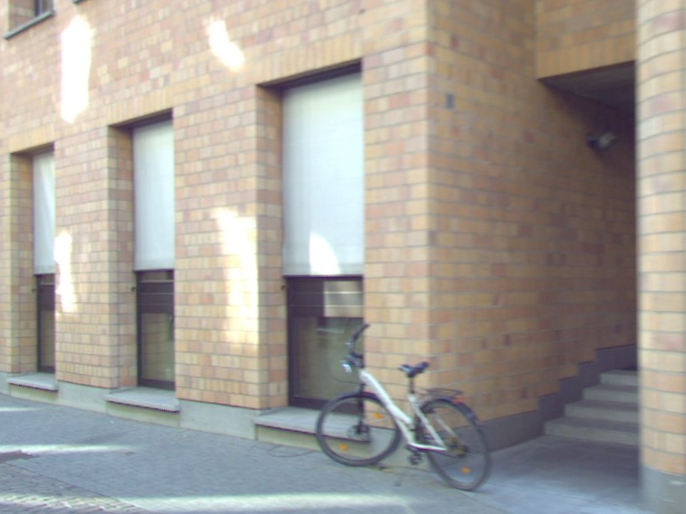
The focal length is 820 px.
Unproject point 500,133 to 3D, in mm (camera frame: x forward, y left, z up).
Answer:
(7295, -1429, 1084)

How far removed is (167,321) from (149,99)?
2589mm

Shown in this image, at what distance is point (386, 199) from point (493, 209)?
1028 millimetres

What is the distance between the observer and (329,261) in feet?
25.7

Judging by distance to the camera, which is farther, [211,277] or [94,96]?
[94,96]

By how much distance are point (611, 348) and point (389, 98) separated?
3838 millimetres

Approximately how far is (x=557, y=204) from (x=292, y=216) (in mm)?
2641

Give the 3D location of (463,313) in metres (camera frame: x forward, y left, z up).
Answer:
(6.86, -1.04, -0.47)

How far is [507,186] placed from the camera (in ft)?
24.1

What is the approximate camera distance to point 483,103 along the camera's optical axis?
715 cm

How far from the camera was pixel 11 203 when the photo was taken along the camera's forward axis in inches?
503

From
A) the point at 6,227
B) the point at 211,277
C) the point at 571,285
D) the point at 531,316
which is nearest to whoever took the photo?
the point at 531,316

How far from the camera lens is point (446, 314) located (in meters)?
6.70

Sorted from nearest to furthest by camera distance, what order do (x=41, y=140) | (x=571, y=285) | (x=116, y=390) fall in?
(x=571, y=285) < (x=116, y=390) < (x=41, y=140)

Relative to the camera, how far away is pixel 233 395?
8426 mm

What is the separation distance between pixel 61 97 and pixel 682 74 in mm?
8726

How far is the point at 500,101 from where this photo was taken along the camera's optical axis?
7.31 metres

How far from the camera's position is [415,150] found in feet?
21.9

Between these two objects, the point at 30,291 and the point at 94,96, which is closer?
the point at 94,96

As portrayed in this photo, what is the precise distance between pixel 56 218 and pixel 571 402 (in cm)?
720

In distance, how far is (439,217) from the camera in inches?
263

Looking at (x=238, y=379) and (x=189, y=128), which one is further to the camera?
(x=189, y=128)

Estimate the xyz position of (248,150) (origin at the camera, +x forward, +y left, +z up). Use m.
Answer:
(8.28, 0.89, 1.02)
